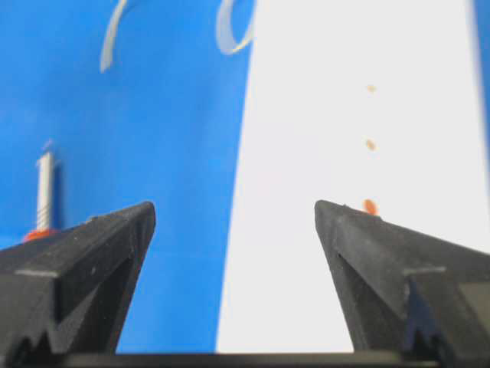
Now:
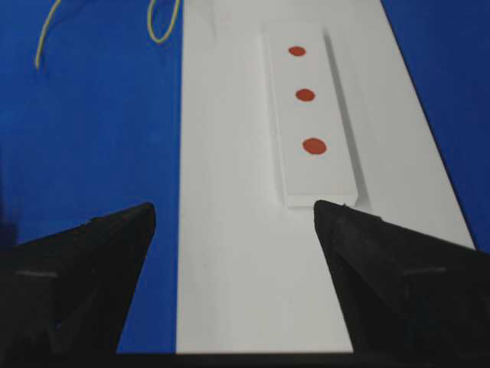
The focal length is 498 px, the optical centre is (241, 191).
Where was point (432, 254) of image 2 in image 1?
on the gripper
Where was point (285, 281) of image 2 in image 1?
[328, 348]
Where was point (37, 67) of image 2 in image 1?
[102, 66]
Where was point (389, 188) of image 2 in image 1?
hidden
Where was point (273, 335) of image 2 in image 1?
out of view
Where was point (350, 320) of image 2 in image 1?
on the gripper
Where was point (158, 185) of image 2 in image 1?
[216, 224]
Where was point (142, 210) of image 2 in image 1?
on the gripper
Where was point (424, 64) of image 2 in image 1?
out of view
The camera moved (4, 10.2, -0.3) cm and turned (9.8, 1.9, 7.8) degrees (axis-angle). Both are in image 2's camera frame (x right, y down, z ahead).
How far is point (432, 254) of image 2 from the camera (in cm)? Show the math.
Match in image 1: it moves with the camera, so can't triangulate
Depth ≈ 9.1 cm
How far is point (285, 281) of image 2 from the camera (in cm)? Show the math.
Match in image 1: (328, 348)
Lens distortion: small
Without the rotation = (328, 348) rotated by (-9.8, -1.9, -7.8) degrees = (344, 433)
Disparity in y = 433 - 281 = 152 px
Pixels from centre = 433 - 191 = 242 px
Depth = (focal length * move down - pixels from centre * move ahead) / disparity = (498 * 10.2 - 242 * (-0.3)) / 152 = (5079.6 - (-72.6)) / 152 = 5152.2 / 152 = 33.9 cm
